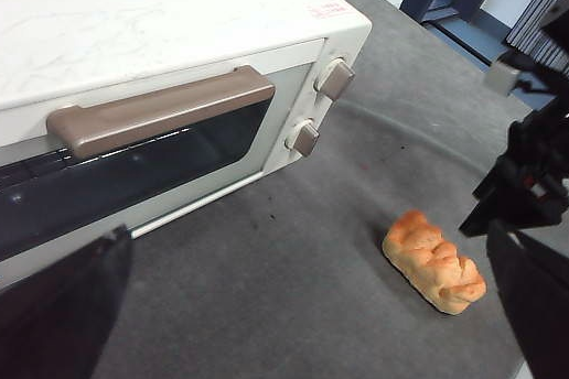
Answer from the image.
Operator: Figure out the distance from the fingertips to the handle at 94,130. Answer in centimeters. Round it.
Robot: about 16 centimeters
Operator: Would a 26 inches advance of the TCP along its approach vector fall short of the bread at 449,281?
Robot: no
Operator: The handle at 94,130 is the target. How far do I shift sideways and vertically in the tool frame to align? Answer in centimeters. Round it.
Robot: left 11 centimeters and down 2 centimeters
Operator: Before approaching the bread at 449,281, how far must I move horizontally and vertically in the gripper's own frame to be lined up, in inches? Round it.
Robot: right 5 inches and down 9 inches
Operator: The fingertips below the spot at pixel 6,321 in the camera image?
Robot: no
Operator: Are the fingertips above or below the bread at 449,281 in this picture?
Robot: above
